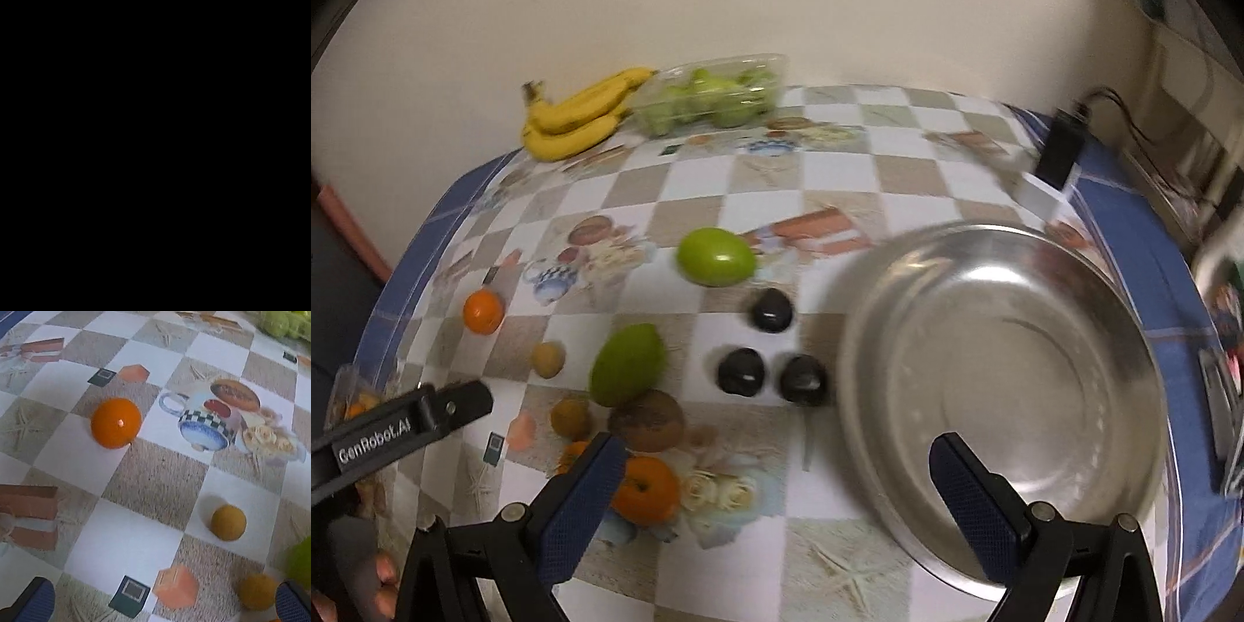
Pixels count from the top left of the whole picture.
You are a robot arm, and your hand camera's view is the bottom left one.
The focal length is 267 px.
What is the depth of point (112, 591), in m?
0.167
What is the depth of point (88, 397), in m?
0.227
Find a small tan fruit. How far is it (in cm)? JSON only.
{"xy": [228, 523], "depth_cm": 17.3}
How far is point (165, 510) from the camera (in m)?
0.194
